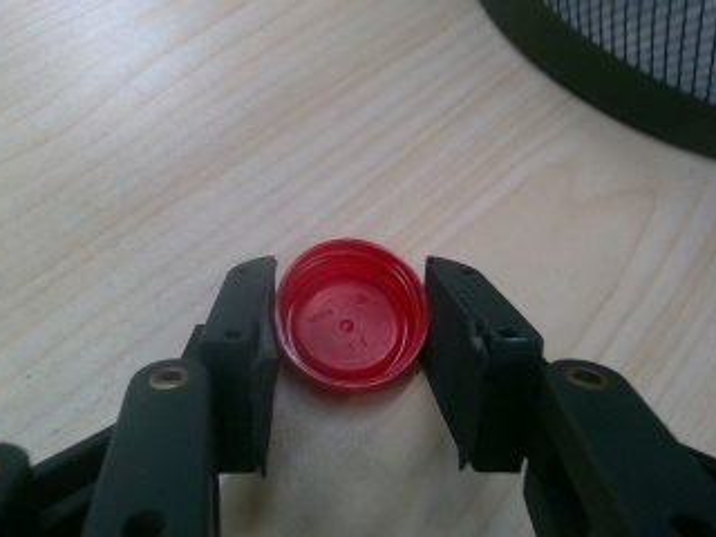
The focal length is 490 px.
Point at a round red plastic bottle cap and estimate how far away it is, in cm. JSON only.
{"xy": [352, 296], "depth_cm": 9.7}
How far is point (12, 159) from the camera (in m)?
0.13
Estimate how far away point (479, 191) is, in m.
0.13
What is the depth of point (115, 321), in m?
0.11
